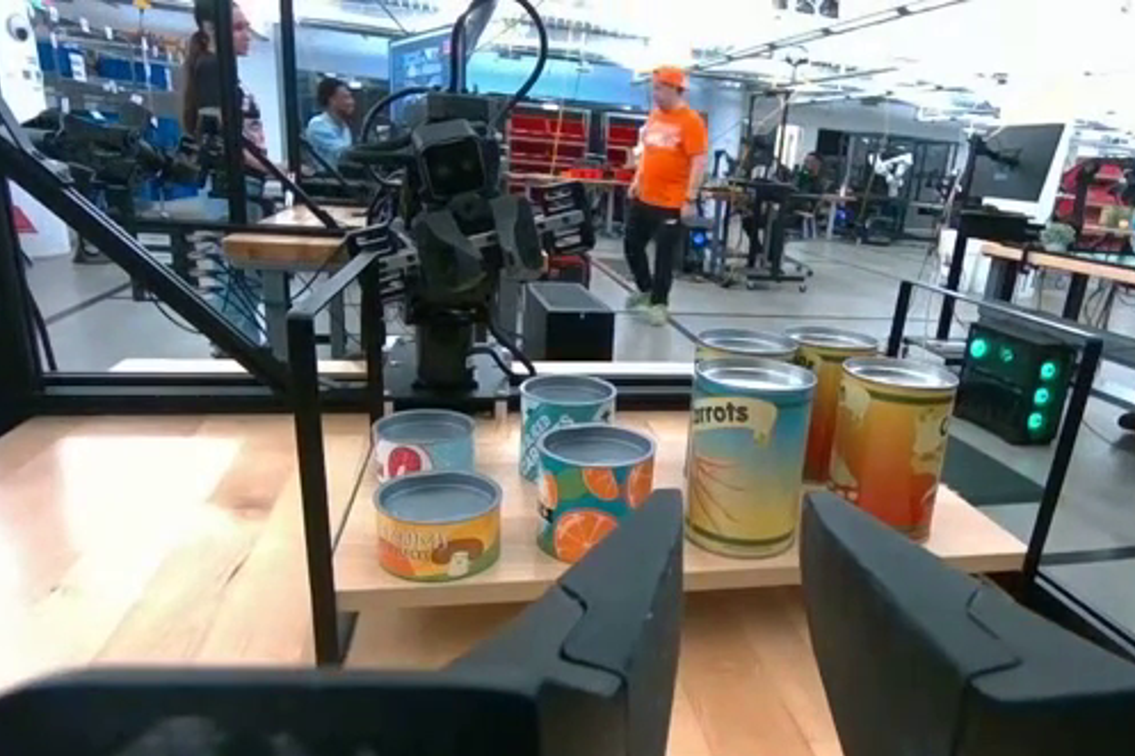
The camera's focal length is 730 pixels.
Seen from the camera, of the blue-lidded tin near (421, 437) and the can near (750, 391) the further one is the blue-lidded tin.
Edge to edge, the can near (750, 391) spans 6 centimetres.
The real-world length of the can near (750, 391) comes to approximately 11 centimetres.
